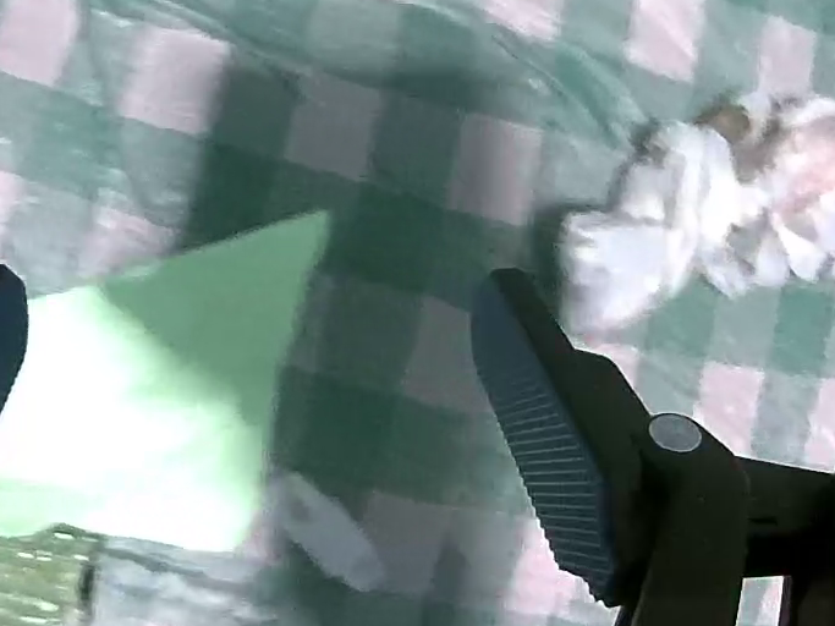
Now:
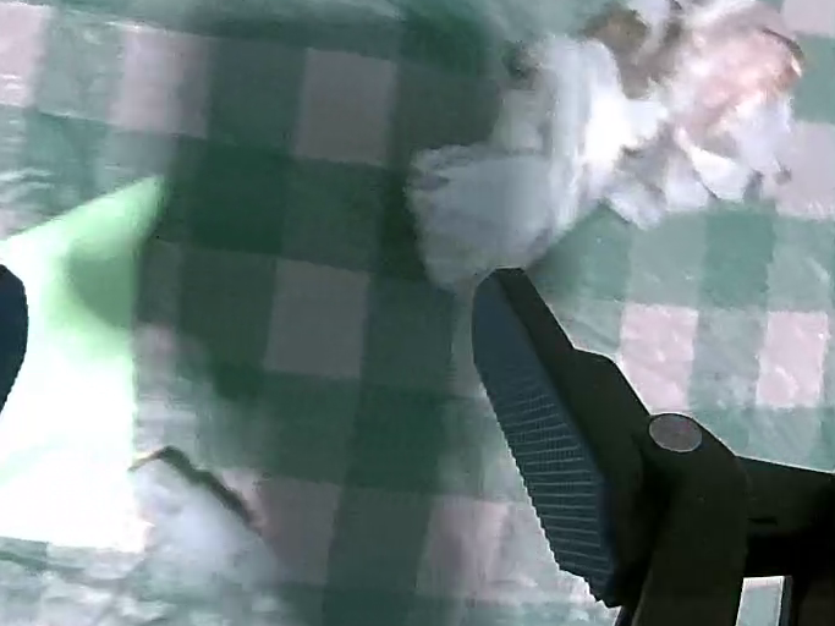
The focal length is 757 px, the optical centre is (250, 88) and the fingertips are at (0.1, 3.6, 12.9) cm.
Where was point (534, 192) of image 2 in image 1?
[656, 257]
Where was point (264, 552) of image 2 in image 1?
[376, 565]
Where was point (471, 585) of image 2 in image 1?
[552, 603]
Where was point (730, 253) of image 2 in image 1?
[796, 325]
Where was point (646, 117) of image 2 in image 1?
[750, 201]
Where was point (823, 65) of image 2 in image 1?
out of view
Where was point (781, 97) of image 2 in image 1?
out of view
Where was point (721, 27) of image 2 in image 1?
[815, 128]
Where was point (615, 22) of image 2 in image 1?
[724, 115]
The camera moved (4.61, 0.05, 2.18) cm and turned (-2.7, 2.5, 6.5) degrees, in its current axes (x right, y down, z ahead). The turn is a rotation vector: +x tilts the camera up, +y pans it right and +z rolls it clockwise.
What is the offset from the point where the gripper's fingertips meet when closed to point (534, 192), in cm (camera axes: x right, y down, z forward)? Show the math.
In image 1: (656, 257)
Lens distortion: too large to triangulate
Depth ≈ 19.7 cm
Right of the camera ≈ 7.8 cm
Down from the camera ≈ 2.9 cm
From the fingertips = (right, down, depth) − fingertips = (7.8, 2.9, 19.7) − (0.1, 3.6, 12.9) = (7.7, -0.7, 6.8) cm
Between the fingers? no
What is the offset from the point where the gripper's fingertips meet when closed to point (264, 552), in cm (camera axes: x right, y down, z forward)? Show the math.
In image 1: (376, 565)
Lens distortion: too large to triangulate
Depth ≈ 20.4 cm
Right of the camera ≈ 0.4 cm
Down from the camera ≈ 14.5 cm
From the fingertips = (right, down, depth) − fingertips = (0.4, 14.5, 20.4) − (0.1, 3.6, 12.9) = (0.3, 10.9, 7.5) cm
Between the fingers? no
